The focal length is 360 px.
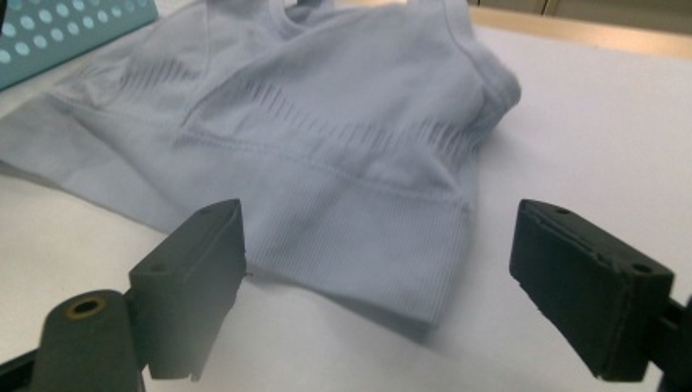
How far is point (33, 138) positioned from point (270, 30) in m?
0.18

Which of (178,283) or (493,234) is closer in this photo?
(178,283)

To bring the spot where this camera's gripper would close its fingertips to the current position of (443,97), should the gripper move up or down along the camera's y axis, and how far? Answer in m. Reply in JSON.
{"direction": "up", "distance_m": 0.057}

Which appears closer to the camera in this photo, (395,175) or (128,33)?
(395,175)

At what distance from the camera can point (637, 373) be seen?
70mm

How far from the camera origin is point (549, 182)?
19.3cm

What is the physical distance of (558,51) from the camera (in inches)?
11.30

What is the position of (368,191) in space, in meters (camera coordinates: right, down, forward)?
(0.011, -0.002, 0.171)

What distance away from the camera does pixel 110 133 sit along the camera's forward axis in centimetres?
22.7

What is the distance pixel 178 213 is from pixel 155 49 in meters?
0.12

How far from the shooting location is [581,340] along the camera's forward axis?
76mm

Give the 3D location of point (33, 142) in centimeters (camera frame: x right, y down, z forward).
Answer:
(-21.4, -3.6, 24.2)

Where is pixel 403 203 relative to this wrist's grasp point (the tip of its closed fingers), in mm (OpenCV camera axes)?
(18, -3, 53)

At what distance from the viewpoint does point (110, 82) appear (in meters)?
0.24

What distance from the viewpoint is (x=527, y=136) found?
219 millimetres

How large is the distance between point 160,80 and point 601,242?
0.25m

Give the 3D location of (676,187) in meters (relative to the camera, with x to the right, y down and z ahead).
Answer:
(0.174, -0.004, 0.185)

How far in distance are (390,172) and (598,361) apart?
113 millimetres

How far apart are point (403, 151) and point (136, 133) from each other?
0.17 m

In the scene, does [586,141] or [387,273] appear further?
[586,141]

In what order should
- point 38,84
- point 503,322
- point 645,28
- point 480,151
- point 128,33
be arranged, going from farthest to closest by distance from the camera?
point 645,28
point 128,33
point 38,84
point 480,151
point 503,322

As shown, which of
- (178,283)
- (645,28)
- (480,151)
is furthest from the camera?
(645,28)

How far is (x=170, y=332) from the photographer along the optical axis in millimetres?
66

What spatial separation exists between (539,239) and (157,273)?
8.6cm

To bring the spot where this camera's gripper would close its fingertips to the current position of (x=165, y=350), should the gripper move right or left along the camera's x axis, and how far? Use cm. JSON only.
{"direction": "left", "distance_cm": 4.3}

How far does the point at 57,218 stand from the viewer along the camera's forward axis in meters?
0.20

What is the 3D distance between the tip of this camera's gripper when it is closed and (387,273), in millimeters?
51
